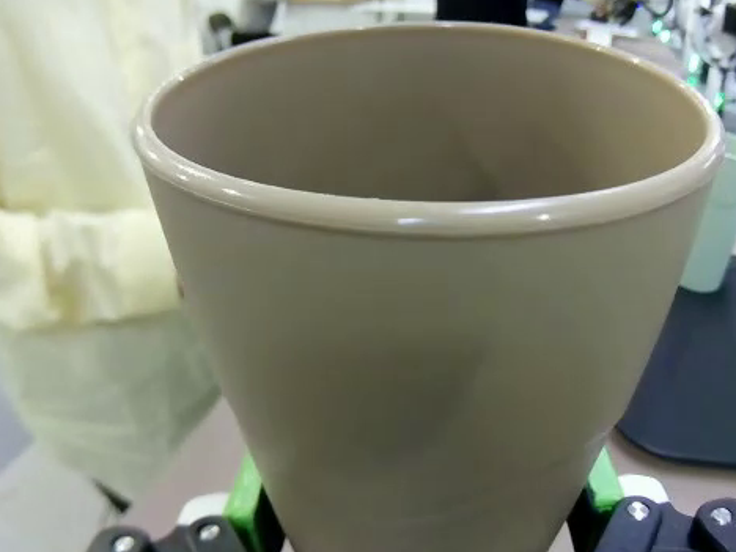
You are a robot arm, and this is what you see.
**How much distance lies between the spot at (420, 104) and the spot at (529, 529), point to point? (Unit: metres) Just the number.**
0.084

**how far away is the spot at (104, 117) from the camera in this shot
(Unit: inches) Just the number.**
20.5

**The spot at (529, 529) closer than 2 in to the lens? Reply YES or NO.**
NO

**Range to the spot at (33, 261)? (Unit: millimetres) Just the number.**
492

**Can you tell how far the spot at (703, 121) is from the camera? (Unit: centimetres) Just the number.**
6.9

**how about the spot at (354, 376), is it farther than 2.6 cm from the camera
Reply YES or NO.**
YES

